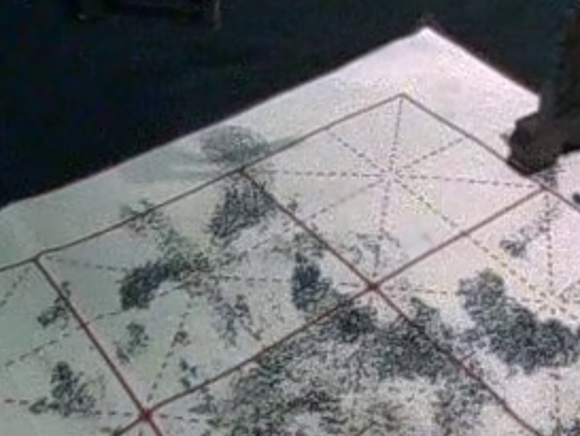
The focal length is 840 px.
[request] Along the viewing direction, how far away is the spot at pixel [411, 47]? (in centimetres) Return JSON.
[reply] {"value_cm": 46.2}
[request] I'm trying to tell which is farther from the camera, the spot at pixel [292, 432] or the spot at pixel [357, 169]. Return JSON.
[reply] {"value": "spot at pixel [357, 169]"}
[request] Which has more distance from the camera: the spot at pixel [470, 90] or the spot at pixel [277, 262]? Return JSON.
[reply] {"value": "spot at pixel [470, 90]"}
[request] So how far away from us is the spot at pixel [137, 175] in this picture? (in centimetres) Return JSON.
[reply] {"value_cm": 39.8}
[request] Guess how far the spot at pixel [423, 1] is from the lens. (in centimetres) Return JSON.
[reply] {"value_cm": 50.4}
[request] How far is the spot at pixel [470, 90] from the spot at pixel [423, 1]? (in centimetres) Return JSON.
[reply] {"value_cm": 10.2}
